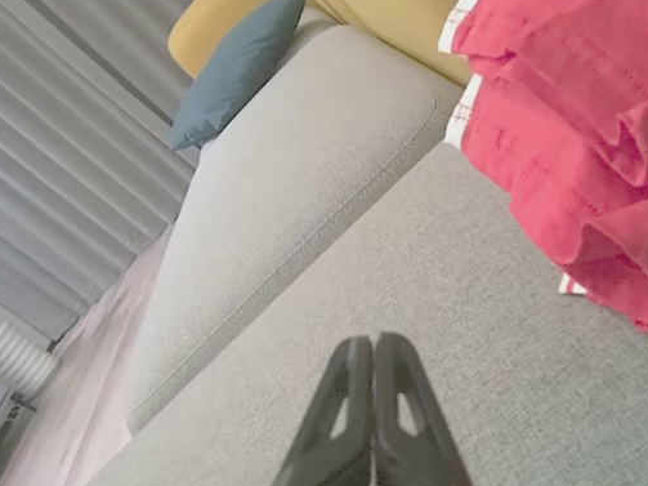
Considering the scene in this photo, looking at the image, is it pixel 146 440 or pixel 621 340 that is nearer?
pixel 621 340

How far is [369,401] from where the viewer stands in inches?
3.38

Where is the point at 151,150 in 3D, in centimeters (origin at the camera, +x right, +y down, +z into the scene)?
(-101.2, -53.8, 390.0)

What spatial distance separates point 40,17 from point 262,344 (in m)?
3.741

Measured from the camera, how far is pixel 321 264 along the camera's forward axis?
1.521ft

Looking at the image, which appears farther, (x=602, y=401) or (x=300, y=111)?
(x=300, y=111)

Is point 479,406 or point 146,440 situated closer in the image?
point 479,406

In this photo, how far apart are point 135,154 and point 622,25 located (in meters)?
3.932

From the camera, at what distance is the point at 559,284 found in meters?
0.231

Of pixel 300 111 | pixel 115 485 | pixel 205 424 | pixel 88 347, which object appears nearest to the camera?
pixel 205 424

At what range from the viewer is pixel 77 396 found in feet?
8.881

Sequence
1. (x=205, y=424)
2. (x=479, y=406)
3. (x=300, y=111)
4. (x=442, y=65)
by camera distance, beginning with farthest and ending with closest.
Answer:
(x=300, y=111) → (x=442, y=65) → (x=205, y=424) → (x=479, y=406)

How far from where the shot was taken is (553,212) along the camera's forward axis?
0.602ft

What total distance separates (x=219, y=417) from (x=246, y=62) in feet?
4.854

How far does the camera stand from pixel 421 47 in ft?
2.568

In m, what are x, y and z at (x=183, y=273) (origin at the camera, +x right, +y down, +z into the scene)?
(-0.181, 0.042, 0.840)

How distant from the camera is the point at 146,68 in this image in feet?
12.325

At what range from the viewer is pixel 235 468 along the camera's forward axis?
0.319 metres

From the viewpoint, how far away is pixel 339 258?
0.427 metres

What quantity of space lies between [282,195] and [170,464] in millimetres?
399

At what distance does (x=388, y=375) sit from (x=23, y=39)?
4.067 meters

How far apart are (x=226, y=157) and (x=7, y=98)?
10.052ft

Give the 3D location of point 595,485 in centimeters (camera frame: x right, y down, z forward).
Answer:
(7.7, 6.9, 17.0)
